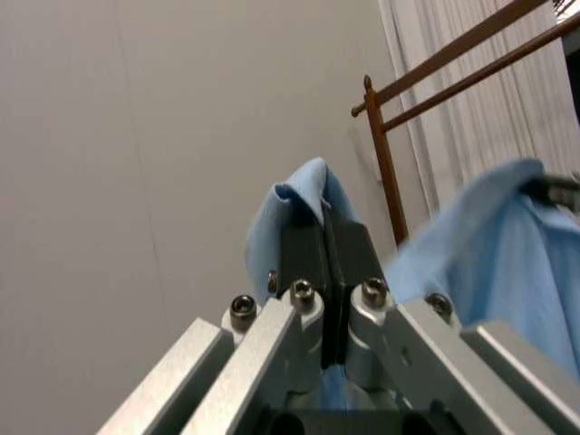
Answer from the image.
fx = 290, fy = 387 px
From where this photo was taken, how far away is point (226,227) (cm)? 74.5 centimeters
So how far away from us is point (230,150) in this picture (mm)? 788 millimeters
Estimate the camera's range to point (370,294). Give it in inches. 3.8 inches
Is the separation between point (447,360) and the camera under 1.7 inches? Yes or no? No
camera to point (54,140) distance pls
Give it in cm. 57.5 centimeters
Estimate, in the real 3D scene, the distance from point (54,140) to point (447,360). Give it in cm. 72.4 centimeters
